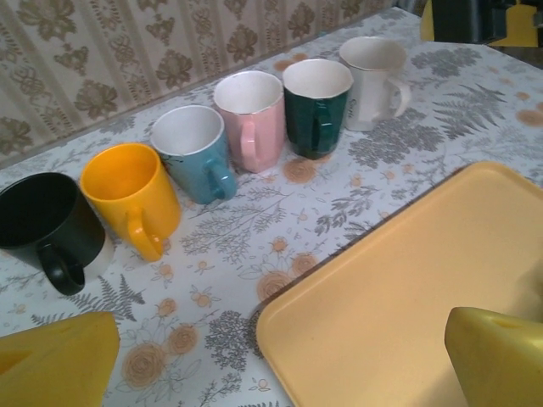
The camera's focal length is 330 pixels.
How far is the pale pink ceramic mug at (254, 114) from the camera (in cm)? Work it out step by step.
Real size ~ 12.4 cm
Opposite edges: (241, 72), (271, 166)
Apparent size = sqrt((271 - 241)**2 + (166 - 72)**2) = 99 px
Distance = focal length * real size / apparent size = 330 * 12.4 / 99 = 41.3 cm
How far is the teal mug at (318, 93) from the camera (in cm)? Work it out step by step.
Real size ~ 12.3 cm
Opposite edges: (316, 58), (323, 156)
Apparent size = sqrt((323 - 316)**2 + (156 - 58)**2) = 98 px
Distance = focal length * real size / apparent size = 330 * 12.3 / 98 = 41.4 cm
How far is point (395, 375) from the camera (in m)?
0.294
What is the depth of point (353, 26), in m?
0.693
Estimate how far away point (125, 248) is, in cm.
39.2
